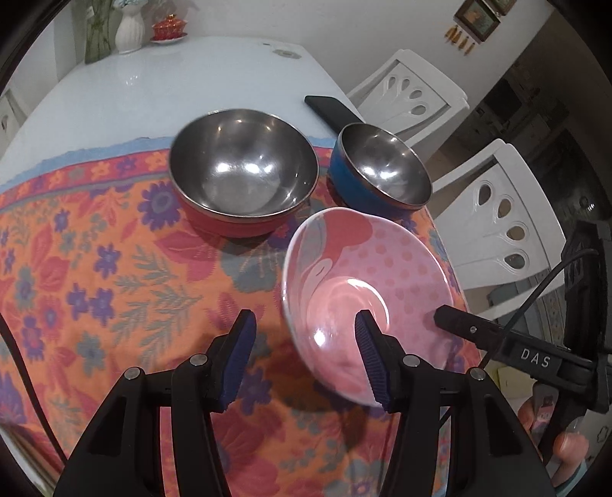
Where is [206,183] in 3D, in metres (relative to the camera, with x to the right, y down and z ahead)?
(-0.086, -0.063, 0.188)

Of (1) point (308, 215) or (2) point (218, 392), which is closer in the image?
(2) point (218, 392)

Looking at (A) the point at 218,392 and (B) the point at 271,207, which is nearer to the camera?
(A) the point at 218,392

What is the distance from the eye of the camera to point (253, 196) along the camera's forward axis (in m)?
0.20

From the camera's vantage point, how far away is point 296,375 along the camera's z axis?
166 millimetres

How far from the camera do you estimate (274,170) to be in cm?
20.0

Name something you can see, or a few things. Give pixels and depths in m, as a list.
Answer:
- pink bowl [360, 283]: 0.213 m

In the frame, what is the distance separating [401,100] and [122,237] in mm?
746

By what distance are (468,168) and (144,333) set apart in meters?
0.66

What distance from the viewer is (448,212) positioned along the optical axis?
1.623 feet

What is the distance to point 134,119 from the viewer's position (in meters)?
0.22

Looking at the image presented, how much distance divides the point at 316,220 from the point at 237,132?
0.396 ft

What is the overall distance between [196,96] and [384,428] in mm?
489

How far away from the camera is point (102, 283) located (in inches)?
5.53

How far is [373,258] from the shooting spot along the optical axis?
0.652 feet

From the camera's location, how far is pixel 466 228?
45.9 centimetres

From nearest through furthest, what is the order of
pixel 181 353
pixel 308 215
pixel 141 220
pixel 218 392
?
pixel 218 392, pixel 181 353, pixel 141 220, pixel 308 215

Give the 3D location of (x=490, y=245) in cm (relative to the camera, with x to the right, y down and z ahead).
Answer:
(42.6, -2.4, 41.2)
